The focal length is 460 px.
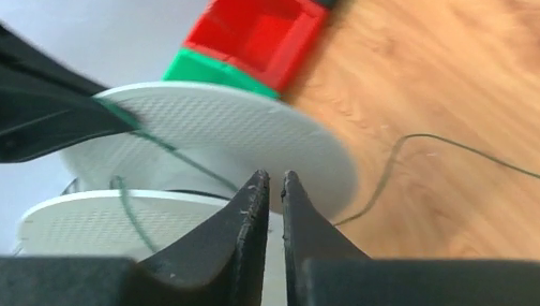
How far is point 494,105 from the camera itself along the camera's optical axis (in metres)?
0.40

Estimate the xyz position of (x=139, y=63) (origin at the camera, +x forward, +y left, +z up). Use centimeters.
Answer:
(78.8, 22.1, 15.2)

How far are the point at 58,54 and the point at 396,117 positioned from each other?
0.54 m

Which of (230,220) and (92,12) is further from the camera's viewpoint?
(92,12)

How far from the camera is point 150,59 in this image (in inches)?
31.10

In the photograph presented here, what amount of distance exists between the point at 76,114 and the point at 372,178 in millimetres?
296

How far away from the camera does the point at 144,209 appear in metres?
0.22

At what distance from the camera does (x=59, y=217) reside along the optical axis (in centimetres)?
23.0

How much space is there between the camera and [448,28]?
1.526ft

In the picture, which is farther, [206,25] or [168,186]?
[206,25]

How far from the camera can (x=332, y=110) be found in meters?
0.53

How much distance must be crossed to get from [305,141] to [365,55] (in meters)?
0.31

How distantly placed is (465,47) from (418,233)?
19.0 centimetres

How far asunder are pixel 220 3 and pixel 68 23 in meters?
0.24

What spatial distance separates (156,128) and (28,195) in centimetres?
71.8

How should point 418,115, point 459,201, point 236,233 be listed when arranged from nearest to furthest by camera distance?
point 236,233 → point 459,201 → point 418,115

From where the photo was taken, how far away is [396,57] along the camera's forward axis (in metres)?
0.50

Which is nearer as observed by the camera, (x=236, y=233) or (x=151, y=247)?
(x=236, y=233)

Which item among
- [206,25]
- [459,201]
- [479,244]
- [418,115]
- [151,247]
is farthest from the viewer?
[206,25]

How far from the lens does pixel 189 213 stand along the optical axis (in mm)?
215

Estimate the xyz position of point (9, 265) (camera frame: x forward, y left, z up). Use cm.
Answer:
(3.5, 1.9, -0.8)

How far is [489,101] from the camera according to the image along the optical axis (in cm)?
40.8

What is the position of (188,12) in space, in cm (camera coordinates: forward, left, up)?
(76.3, 13.6, 23.5)
